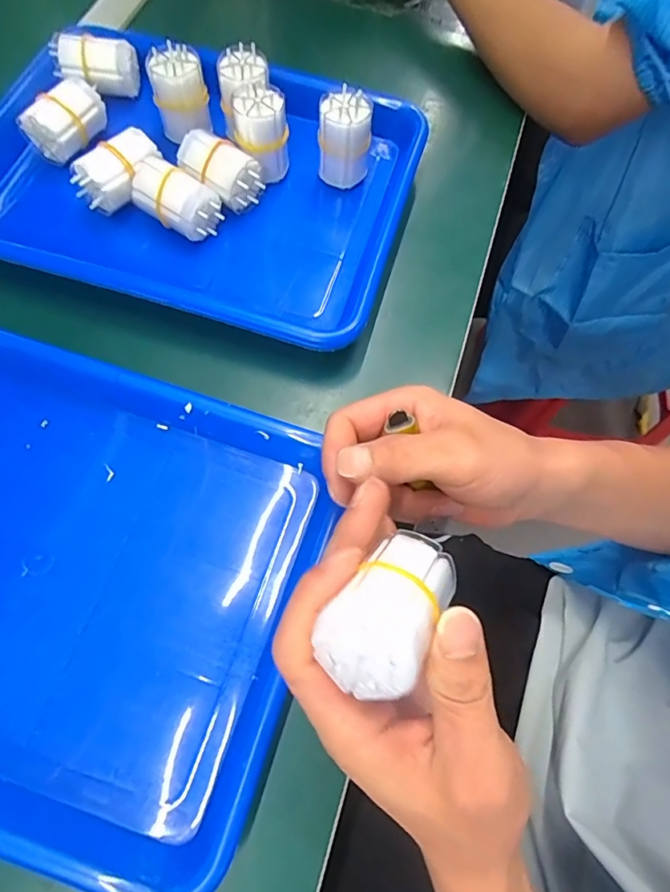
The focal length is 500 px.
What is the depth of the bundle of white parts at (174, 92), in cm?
39.3
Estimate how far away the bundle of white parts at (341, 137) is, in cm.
38.9
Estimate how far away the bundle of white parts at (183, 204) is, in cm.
37.7
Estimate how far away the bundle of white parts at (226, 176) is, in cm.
38.1
